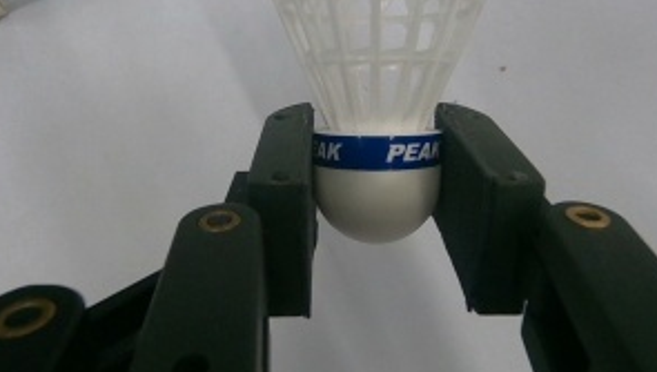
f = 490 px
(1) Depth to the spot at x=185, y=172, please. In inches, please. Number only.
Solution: 7.0
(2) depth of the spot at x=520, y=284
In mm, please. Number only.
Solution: 79
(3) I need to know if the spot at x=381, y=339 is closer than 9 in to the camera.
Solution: yes
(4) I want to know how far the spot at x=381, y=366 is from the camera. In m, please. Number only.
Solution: 0.163
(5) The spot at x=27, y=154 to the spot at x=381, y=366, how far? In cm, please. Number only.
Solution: 15.2
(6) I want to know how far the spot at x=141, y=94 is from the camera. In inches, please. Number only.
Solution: 7.3
